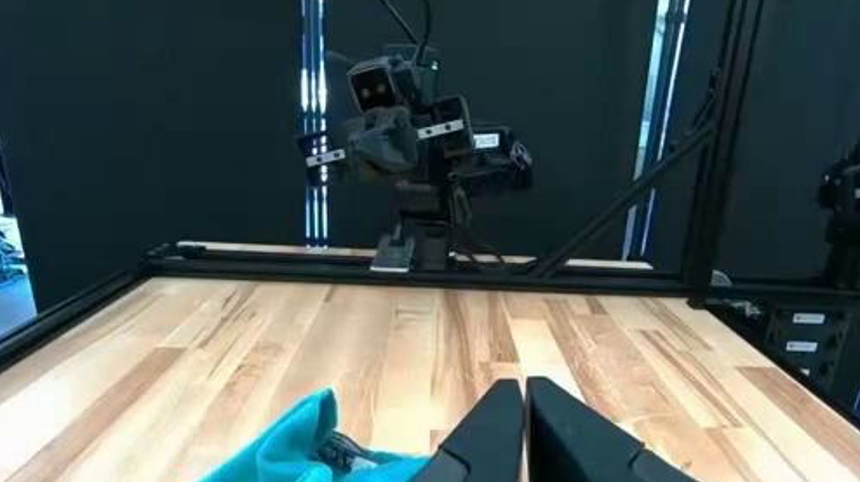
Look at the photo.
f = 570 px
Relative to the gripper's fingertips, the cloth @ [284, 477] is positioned 12 centimetres to the left, 15 centimetres down and 18 centimetres forward.
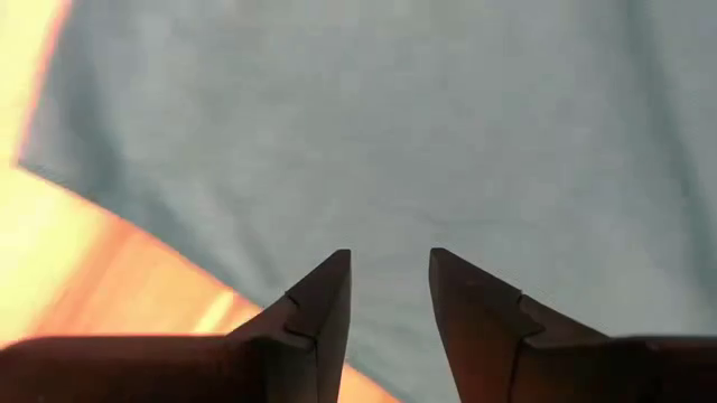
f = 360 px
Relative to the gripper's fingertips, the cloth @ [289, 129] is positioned 4 centimetres to the left, 3 centimetres up and 6 centimetres forward.
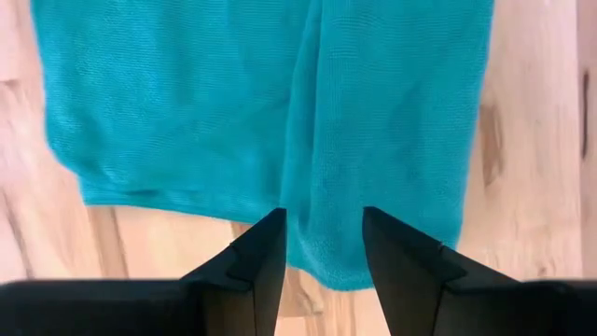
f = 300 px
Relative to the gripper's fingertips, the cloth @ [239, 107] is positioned 4 centimetres to the left, 3 centimetres up and 6 centimetres forward.
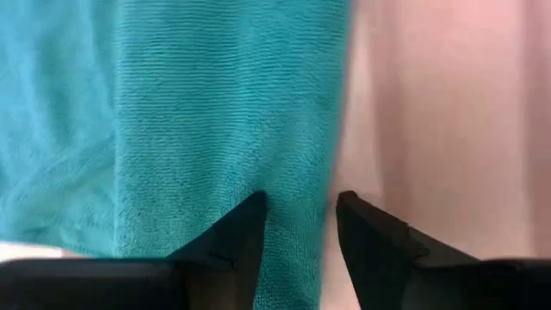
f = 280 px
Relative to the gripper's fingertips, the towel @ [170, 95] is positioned 5 centimetres to the left, 4 centimetres up and 1 centimetre forward.
